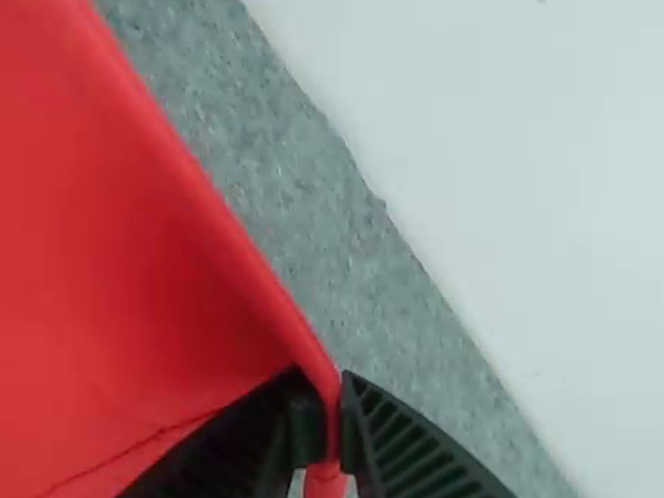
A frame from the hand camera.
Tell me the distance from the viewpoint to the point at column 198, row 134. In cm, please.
About 30.2cm from the camera.
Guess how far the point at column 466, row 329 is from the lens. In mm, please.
441mm.
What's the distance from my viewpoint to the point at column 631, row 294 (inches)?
Depth: 15.2in.
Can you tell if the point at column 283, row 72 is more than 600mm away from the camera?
No
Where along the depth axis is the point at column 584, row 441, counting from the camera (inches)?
Approximately 19.1in.
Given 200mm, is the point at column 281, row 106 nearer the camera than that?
No
